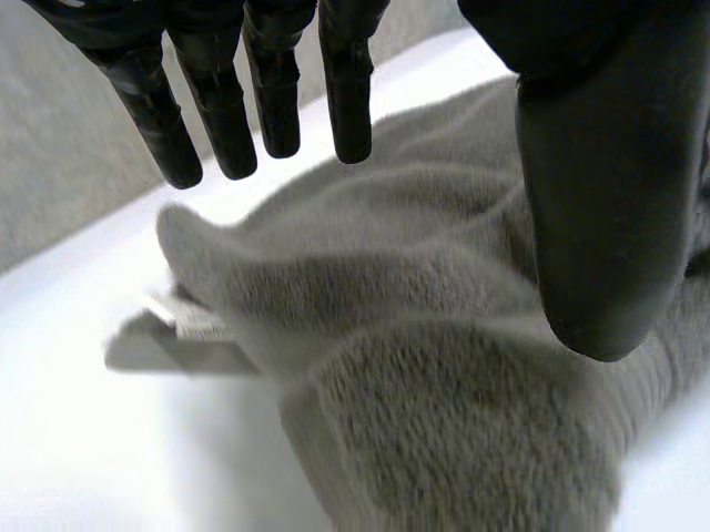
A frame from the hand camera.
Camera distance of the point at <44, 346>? Approx. 35.6 centimeters.
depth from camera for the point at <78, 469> Approx. 25.2 centimeters.
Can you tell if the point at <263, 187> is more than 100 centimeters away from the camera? No.
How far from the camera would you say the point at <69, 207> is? Approx. 57.0 centimeters.
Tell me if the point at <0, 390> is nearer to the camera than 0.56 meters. Yes.
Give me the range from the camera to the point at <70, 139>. Approx. 55.4 centimeters.
